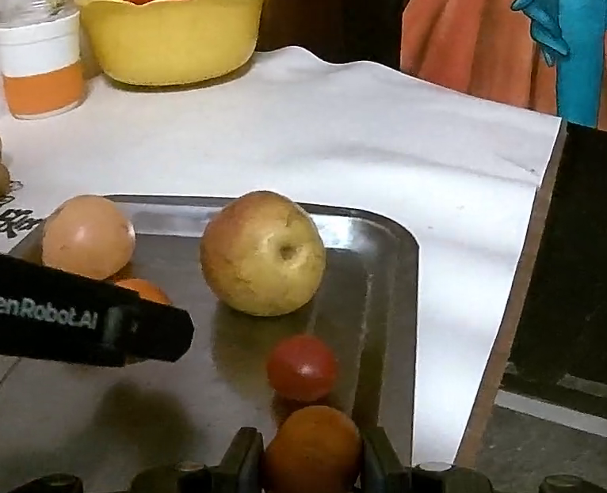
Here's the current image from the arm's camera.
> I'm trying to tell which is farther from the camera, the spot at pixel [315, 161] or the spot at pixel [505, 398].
the spot at pixel [505, 398]
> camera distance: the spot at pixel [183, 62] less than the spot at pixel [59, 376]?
no
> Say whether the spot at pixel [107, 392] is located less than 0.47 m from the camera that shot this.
yes
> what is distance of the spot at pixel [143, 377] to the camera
0.23 m
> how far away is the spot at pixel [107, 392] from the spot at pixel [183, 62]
0.41 m
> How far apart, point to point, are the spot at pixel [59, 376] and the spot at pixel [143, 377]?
0.04 m
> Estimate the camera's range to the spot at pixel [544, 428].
1.01 m
